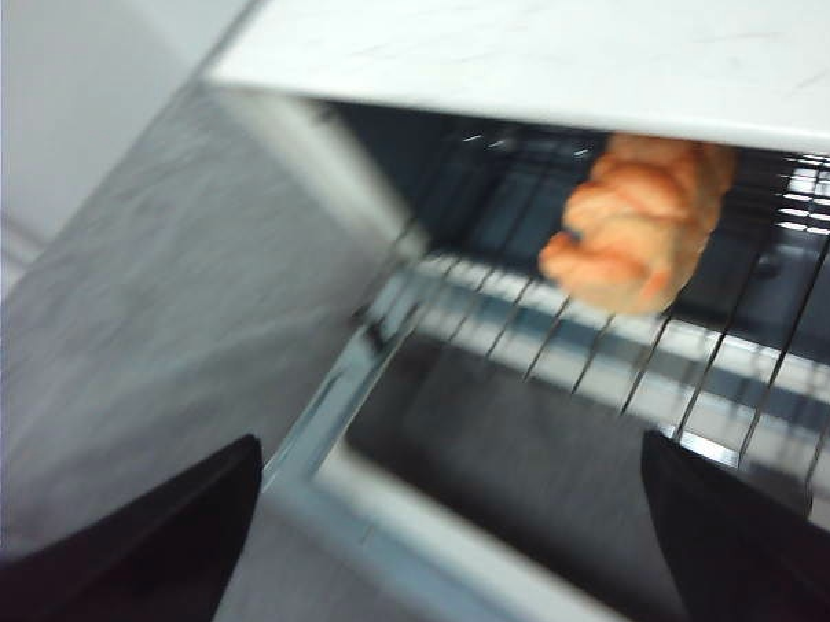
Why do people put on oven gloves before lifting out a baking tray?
The gloves protect their hands from being burned by the hot metal.

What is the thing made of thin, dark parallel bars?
A wire rack.

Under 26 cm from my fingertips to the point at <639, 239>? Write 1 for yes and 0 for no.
1

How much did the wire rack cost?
The photo can't show that.

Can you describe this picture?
A blurry, tilted view shows a lumpy orange item on a dark wire rack that slides out from under a white surface, with dark gripper fingers at the bottom corners.

